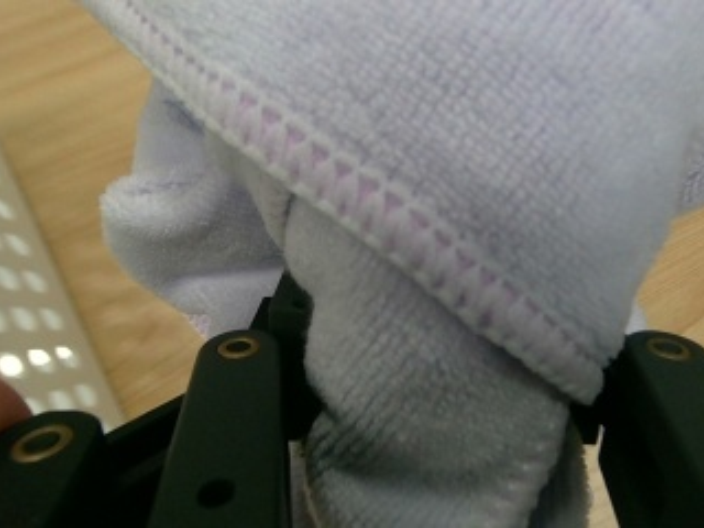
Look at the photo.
Operator: quick q: the towel at (436, 221) under 3.2 inches from the cam?
Robot: Yes
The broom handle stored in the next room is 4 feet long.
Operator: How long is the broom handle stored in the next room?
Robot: 4 feet.
Operator: Quick one: depth of the point at (256, 386)? Give it in inches.
Robot: Roughly 2.6 inches
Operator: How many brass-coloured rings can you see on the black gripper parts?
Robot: There are three brass-coloured rings.
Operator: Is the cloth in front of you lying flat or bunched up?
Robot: The cloth is bunched up.
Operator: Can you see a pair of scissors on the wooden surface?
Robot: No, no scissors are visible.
Operator: camera to the point at (676, 265) distance pls
Give it in inches.
Robot: Roughly 8.0 inches
